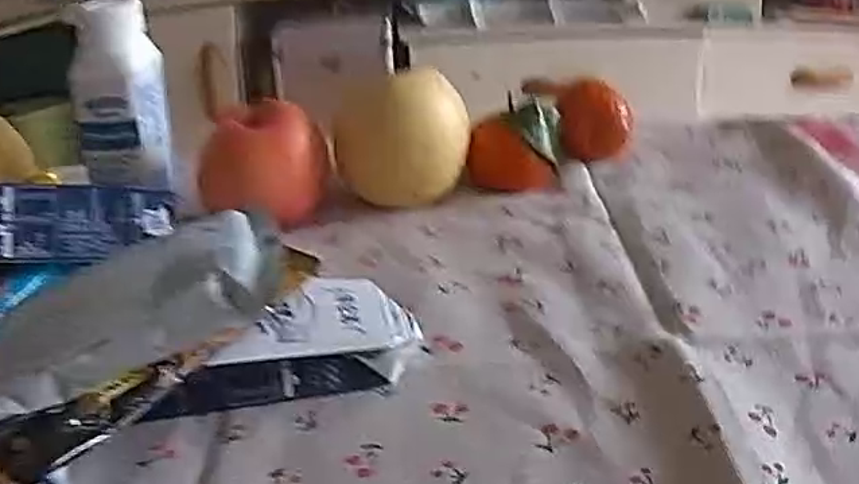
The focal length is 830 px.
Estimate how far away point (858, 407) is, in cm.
30.8
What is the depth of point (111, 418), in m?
0.27
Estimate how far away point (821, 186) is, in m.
0.48
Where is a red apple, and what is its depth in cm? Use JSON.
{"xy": [267, 155], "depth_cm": 42.8}
